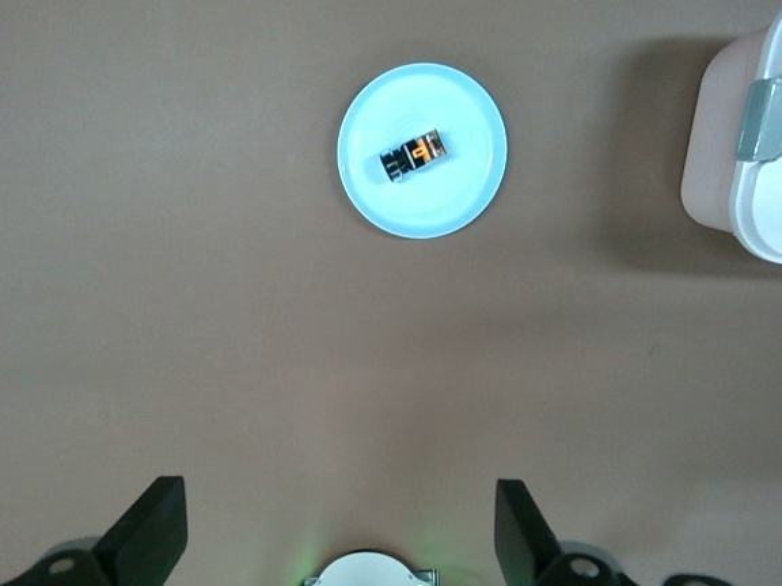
> To pick up the blue plate, how wide is it across in cm?
Probably around 18.5 cm.
